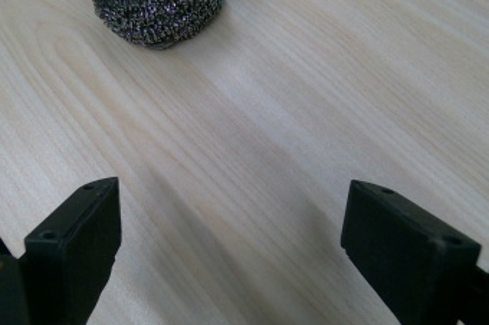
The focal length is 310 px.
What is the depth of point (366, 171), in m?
0.119
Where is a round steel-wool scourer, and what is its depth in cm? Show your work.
Location: (153, 23)
Edges: (105, 24), (207, 24)
Span in pixels = 207 - 105 = 102 px
Physical span ~ 4.3 cm
Distance from the camera = focal length * physical span / span in pixels = 310 * 4.3 / 102 = 13.1 cm
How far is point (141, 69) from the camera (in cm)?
13.8
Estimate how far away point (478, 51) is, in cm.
12.3
